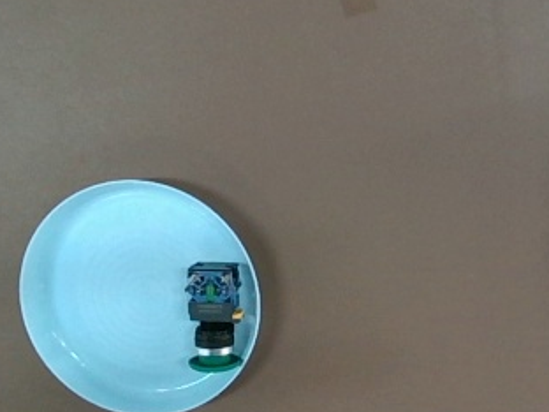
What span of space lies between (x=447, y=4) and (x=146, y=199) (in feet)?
0.851

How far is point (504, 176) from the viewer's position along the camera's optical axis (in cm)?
48.1

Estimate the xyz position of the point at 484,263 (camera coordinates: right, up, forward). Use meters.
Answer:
(0.156, -0.042, 0.492)

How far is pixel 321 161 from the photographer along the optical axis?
0.502m

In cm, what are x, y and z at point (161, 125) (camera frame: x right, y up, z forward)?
(-8.2, 5.8, 51.8)

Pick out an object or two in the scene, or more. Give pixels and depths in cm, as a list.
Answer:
- blue plate (99, 324): 54.7 cm

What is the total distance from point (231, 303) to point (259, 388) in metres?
0.084

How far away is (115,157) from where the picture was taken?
52.7 centimetres

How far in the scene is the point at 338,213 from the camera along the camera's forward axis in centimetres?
50.5

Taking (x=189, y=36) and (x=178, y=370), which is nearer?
(x=189, y=36)

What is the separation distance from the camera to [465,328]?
50.2cm

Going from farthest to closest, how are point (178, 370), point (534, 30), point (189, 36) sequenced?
1. point (178, 370)
2. point (189, 36)
3. point (534, 30)

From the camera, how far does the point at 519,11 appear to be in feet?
1.519

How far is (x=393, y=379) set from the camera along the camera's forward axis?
517 mm

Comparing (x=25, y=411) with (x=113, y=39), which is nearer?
(x=113, y=39)

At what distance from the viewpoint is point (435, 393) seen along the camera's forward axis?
0.513m

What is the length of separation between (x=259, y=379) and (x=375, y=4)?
0.295m

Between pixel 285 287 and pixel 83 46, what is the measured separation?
0.230 m
